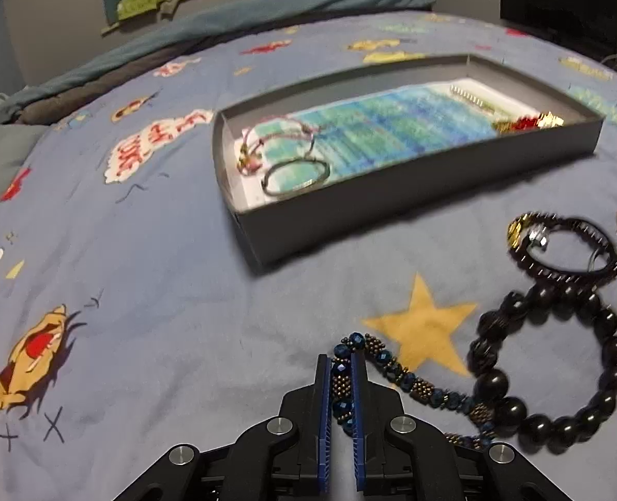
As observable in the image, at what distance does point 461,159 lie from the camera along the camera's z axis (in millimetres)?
155

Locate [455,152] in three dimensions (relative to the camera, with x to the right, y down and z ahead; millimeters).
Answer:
(76, -54, 151)

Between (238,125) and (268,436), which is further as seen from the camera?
(238,125)

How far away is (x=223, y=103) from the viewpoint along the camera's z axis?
390mm

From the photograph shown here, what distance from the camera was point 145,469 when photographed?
3.67 inches

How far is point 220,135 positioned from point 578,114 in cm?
31.8

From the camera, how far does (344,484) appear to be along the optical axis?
0.091 m

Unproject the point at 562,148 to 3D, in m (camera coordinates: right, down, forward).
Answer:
(0.182, -0.083, 0.170)

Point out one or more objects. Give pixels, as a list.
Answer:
- blue beaded bracelet [410,384]
- large black bead bracelet [550,358]
- dark monitor [562,1]

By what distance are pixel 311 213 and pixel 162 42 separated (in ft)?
3.656

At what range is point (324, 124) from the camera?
27.3 cm

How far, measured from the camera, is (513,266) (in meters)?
0.136

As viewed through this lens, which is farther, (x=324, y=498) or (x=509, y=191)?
(x=509, y=191)

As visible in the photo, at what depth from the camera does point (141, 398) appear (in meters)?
0.118

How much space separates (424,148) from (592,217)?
0.130 m

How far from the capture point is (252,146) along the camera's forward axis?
0.885ft

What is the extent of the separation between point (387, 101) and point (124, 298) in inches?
11.28
